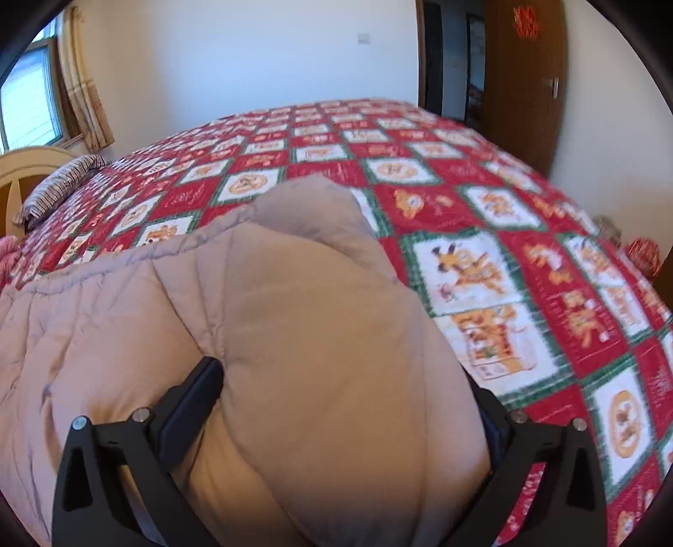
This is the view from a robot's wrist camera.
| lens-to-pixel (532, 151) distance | 133.4 centimetres |
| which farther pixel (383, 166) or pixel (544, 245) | Pixel (383, 166) |
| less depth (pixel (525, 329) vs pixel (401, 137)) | Pixel (525, 329) |
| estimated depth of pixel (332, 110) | 69.3 centimetres |
